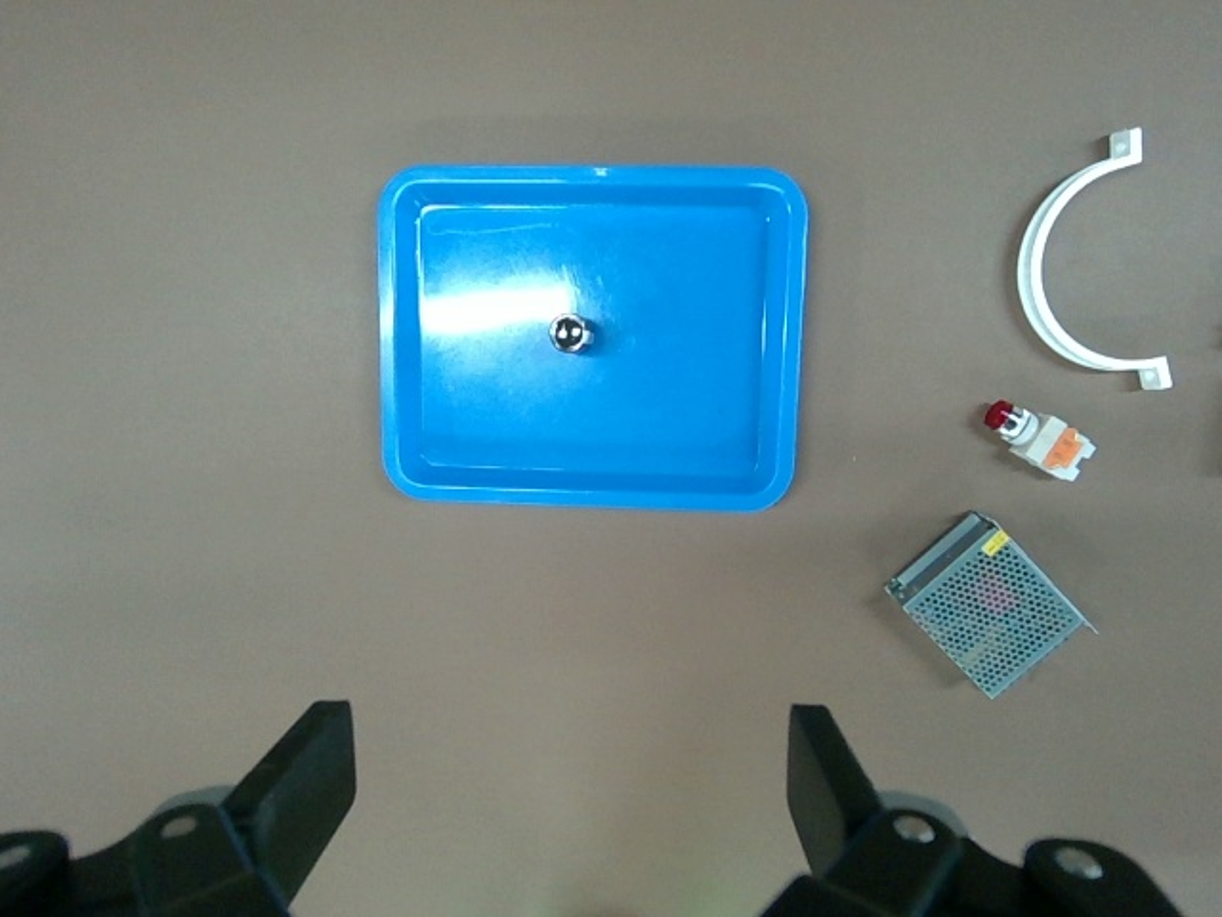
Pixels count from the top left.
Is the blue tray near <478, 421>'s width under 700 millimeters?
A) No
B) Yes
B
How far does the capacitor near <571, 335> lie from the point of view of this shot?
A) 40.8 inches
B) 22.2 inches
B
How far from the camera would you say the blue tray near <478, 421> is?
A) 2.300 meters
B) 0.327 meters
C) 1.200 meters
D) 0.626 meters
D
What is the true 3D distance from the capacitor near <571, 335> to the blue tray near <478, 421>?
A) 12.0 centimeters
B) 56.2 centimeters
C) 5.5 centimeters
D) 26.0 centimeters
A
